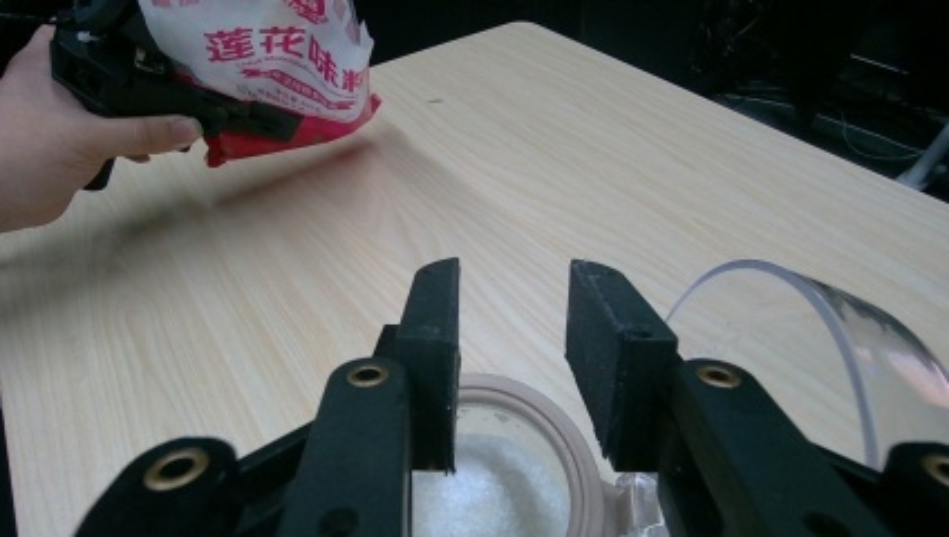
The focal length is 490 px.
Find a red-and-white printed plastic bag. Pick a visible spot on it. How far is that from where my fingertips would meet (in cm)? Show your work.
Where the fingertips would meet: at (512, 296), depth: about 11.2 cm
Red-and-white printed plastic bag: at (278, 52), depth: about 29.7 cm
Forward = object depth - fingertip depth = 29.7 - 11.2 = 18.5 cm
Right of the fingertips: about -12.9 cm
Down from the fingertips: about -13.9 cm
Distance = sqrt(forward^2 + right^2 + down^2) = sqrt(18.5^2 + (-12.9)^2 + (-13.9)^2) = 26.5 cm
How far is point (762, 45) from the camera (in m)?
1.68
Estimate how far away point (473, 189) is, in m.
0.39
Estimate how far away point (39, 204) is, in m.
0.28
